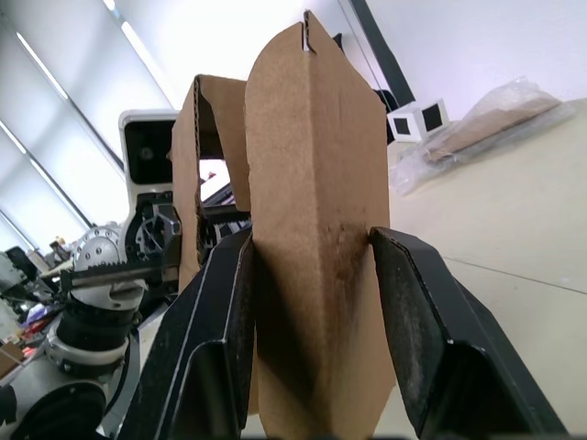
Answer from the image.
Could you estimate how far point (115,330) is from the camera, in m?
around 0.306 metres

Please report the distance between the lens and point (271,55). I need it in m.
around 0.083 metres

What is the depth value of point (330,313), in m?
around 0.076 metres

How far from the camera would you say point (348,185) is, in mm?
around 93 millimetres

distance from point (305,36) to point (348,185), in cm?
around 3.7 centimetres

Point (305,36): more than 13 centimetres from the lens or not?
no

